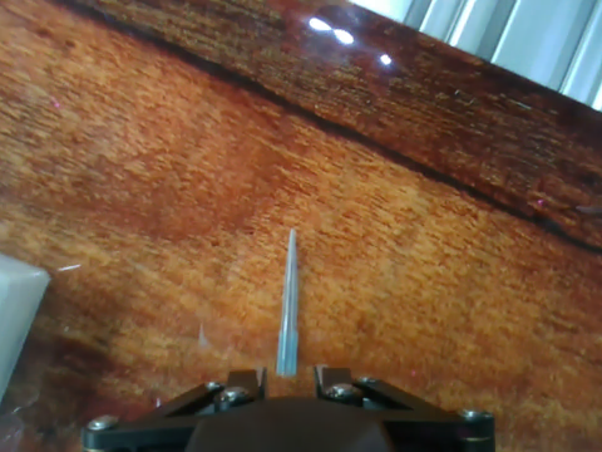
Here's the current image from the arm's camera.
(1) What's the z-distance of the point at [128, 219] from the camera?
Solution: 28.2 cm.
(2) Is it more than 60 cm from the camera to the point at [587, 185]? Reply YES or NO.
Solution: NO.
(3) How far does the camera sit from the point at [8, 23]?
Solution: 28.2 cm.
